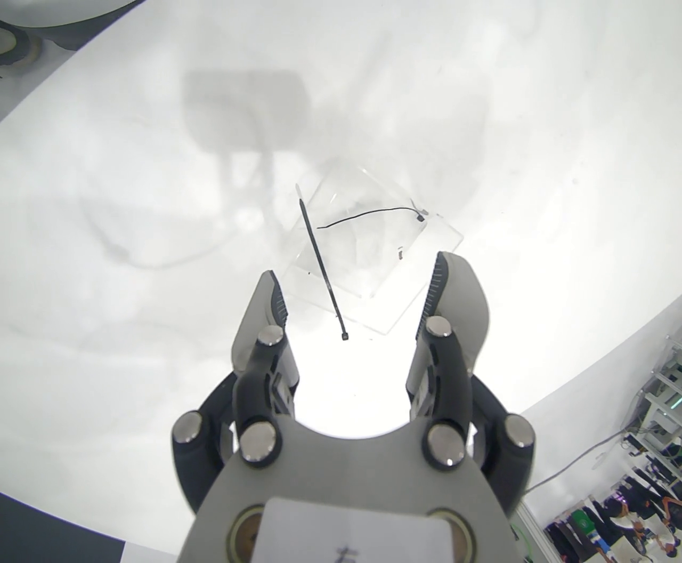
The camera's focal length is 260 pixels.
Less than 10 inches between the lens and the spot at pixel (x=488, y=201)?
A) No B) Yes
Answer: B
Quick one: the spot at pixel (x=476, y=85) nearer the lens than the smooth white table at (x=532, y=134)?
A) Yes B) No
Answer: A
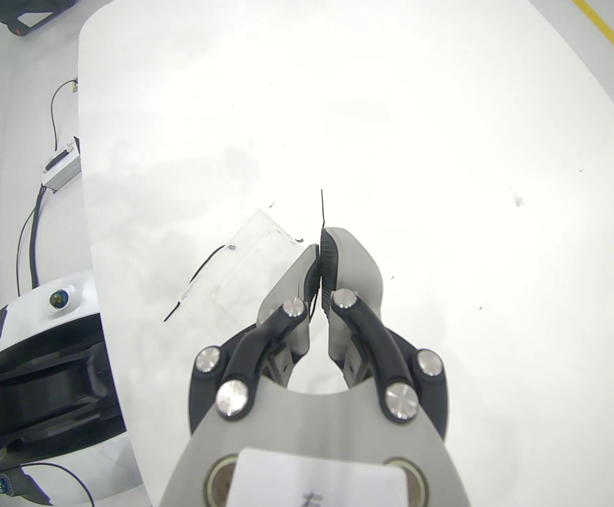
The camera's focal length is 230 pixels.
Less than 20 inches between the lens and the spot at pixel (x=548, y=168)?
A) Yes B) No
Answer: A
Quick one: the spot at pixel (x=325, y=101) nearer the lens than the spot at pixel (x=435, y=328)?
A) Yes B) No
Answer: B
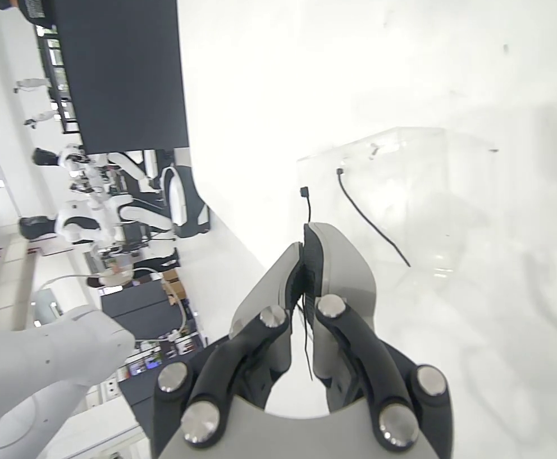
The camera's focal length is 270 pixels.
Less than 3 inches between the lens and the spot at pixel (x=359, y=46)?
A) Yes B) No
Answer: B
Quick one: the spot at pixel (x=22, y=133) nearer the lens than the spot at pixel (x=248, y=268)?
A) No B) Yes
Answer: A
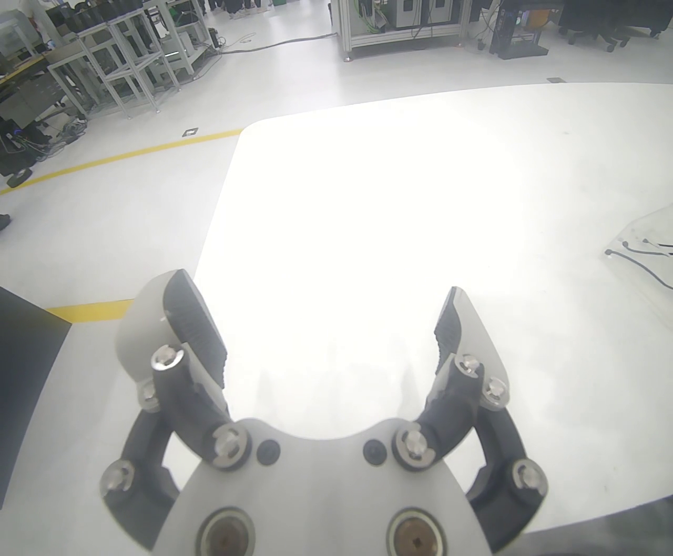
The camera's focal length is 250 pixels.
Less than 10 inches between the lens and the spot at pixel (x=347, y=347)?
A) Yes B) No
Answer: A
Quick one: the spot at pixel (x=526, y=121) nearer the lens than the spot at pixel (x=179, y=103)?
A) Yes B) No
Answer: A
